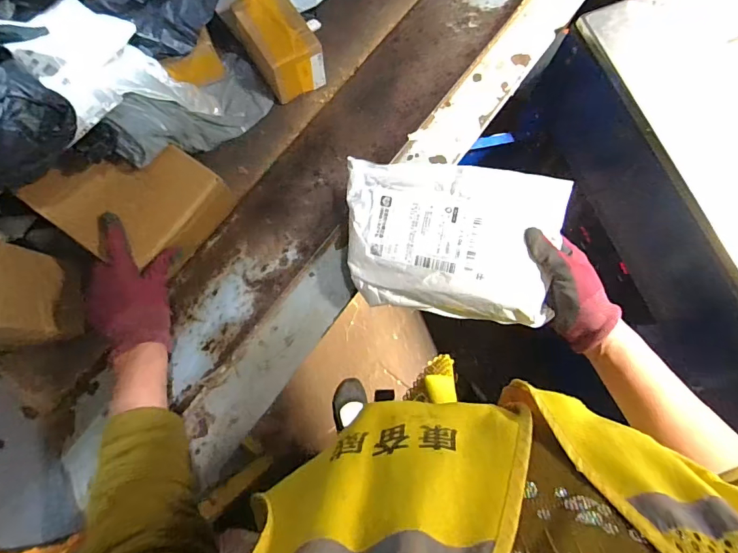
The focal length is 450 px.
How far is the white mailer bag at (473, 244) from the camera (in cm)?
47.2
